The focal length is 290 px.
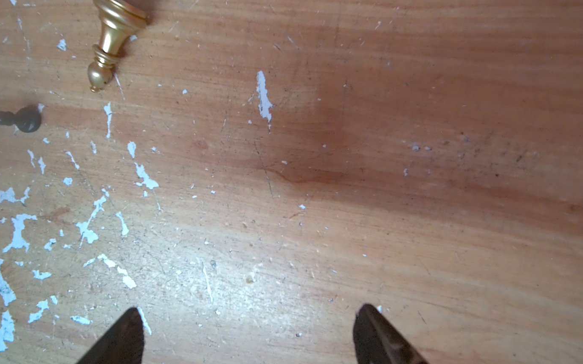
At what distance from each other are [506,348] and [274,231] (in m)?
0.144

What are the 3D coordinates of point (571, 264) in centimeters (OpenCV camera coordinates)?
(14.9, 4.0, 18.3)

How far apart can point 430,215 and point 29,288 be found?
10.60 inches

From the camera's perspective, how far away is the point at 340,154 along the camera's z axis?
0.175 metres

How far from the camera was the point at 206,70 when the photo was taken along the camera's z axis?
16.8cm

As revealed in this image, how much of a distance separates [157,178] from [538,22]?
9.11 inches

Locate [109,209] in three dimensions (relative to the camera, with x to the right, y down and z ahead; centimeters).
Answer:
(-12.2, 1.7, 17.8)

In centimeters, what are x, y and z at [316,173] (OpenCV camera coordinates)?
(1.3, -0.6, 17.6)

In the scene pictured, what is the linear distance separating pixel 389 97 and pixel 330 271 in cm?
10.2

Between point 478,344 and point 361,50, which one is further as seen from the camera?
point 478,344

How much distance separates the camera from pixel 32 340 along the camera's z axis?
18.8 centimetres

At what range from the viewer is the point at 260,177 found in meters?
0.176

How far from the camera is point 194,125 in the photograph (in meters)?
0.172

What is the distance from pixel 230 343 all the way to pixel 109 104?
0.543 ft

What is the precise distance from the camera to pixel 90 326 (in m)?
0.187

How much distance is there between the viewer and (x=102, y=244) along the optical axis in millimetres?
180

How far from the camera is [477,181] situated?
0.177 m

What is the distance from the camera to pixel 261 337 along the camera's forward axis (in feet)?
0.616
